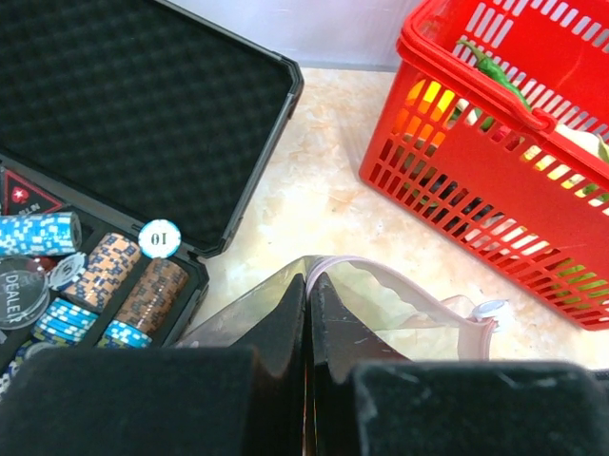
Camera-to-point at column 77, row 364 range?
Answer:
about 3.3 cm
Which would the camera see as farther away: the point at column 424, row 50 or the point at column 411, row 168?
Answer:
the point at column 411, row 168
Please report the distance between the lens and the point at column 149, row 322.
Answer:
about 36.4 cm
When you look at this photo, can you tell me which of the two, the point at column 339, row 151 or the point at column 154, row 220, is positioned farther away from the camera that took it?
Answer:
the point at column 339, row 151
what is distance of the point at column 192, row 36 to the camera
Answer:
about 40.3 cm
